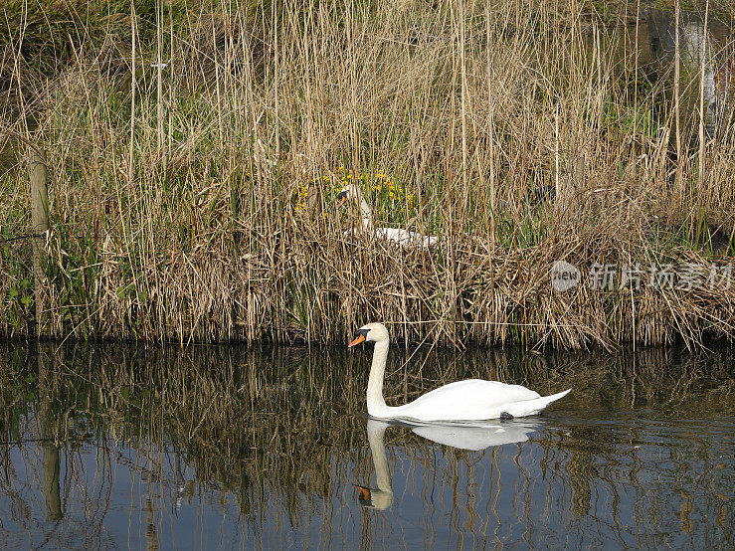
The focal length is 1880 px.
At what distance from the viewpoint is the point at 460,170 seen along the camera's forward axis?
14.5m

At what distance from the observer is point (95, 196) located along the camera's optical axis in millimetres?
14828

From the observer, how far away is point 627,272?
47.1 feet

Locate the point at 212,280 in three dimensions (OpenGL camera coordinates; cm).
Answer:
(-120, -4, -1455)

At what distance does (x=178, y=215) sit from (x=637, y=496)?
6798 millimetres

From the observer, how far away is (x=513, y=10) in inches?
828

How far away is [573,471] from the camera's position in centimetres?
936

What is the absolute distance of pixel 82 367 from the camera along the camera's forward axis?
13.9 metres

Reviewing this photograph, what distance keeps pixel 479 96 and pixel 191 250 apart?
262 cm

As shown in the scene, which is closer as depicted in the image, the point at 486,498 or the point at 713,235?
the point at 486,498

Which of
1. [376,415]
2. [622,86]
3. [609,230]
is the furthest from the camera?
[622,86]

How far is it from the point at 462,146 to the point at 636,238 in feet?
5.02

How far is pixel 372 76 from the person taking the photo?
15289mm

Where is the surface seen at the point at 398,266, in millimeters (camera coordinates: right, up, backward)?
(233, 71, -14234)

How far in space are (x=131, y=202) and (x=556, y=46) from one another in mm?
3934

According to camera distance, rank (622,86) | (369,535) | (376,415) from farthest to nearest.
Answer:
1. (622,86)
2. (376,415)
3. (369,535)

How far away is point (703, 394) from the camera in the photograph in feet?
40.0

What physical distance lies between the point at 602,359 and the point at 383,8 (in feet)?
13.2

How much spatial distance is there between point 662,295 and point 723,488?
18.5 feet

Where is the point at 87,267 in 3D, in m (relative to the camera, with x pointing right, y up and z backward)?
(-2.20, 0.07, -14.80)

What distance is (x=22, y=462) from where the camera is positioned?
9905 millimetres

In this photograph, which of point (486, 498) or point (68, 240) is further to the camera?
point (68, 240)

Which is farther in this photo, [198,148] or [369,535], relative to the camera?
[198,148]
